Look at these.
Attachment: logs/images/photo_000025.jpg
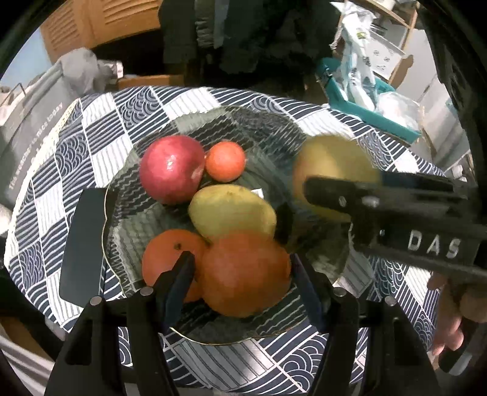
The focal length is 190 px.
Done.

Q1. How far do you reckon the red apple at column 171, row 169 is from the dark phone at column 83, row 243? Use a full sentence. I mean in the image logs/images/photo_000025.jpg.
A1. The red apple at column 171, row 169 and the dark phone at column 83, row 243 sit about 0.155 m from each other.

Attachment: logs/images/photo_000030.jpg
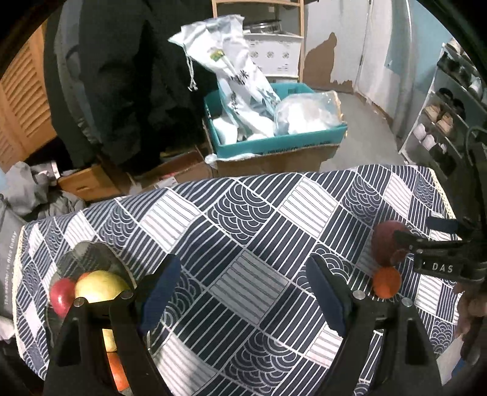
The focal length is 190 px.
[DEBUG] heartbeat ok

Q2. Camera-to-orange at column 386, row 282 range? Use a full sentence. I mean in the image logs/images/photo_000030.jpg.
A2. Measured from the camera, the orange at column 386, row 282 is 0.177 m away.

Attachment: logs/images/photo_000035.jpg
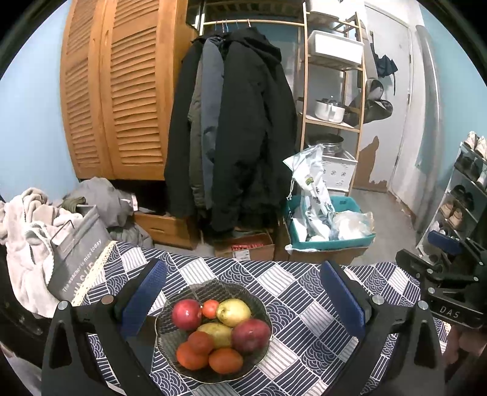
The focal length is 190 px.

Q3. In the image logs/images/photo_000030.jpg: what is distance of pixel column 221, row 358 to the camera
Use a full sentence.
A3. Looking through the camera, pixel column 221, row 358 is about 0.154 m away.

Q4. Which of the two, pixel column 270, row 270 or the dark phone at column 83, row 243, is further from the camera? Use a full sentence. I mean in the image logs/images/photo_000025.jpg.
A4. Comparing pixel column 270, row 270 with the dark phone at column 83, row 243, the object at greater depth is the dark phone at column 83, row 243.

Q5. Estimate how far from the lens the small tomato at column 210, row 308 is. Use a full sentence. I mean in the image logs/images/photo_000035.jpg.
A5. Along the camera's viewing axis, the small tomato at column 210, row 308 is 0.359 m out.

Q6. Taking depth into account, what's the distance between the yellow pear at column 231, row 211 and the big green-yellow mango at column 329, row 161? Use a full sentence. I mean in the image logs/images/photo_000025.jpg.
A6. distance from the yellow pear at column 231, row 211 to the big green-yellow mango at column 329, row 161 is roughly 0.082 m

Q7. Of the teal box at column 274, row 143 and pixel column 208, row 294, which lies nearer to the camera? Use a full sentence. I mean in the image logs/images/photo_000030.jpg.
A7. For the teal box at column 274, row 143 versus pixel column 208, row 294, closer to the camera is pixel column 208, row 294.

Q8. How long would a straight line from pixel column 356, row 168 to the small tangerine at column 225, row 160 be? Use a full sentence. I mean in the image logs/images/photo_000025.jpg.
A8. The actual distance between pixel column 356, row 168 and the small tangerine at column 225, row 160 is close to 0.126 m.

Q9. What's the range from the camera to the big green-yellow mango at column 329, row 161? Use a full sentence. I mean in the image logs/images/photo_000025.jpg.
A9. The z-distance from the camera to the big green-yellow mango at column 329, row 161 is 0.122 m.

